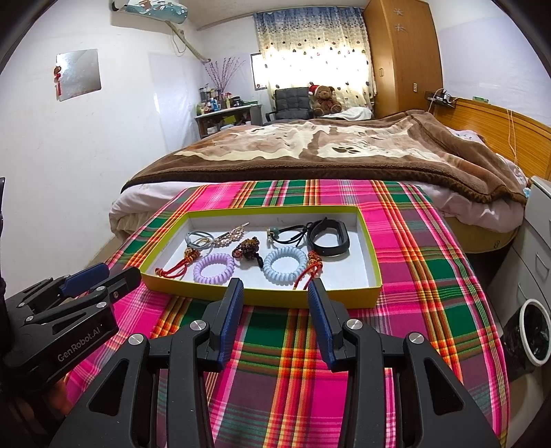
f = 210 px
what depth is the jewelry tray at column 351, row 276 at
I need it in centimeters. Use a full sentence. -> Relative to the camera, the jewelry tray at column 351, row 276 sits at a depth of 22.5 centimeters.
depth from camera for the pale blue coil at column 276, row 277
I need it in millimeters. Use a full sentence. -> The pale blue coil at column 276, row 277 sits 230 millimeters from the camera.
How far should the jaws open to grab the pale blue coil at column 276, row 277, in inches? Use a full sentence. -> To fit around the pale blue coil at column 276, row 277, the fingers should spread 2.0 inches.
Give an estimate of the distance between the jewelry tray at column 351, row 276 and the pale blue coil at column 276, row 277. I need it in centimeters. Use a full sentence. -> The distance separating the jewelry tray at column 351, row 276 and the pale blue coil at column 276, row 277 is roughly 8.5 centimeters.
